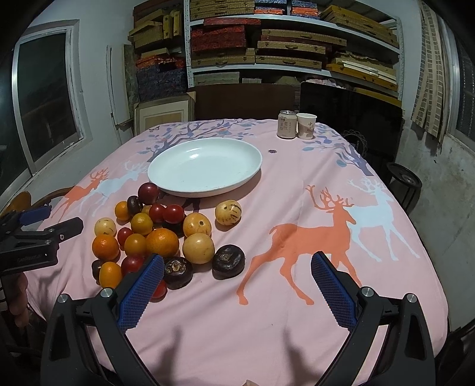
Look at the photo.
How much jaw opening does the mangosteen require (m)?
Best guess: 0.041 m.
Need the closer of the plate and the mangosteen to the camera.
The mangosteen sits closer.
